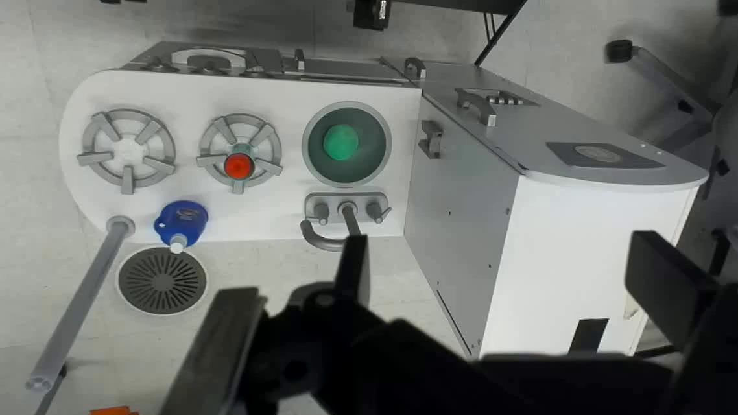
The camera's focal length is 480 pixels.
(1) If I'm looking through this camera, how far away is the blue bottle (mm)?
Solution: 798 millimetres
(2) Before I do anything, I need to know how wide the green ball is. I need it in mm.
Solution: 64 millimetres
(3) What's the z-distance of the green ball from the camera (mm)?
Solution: 860 millimetres
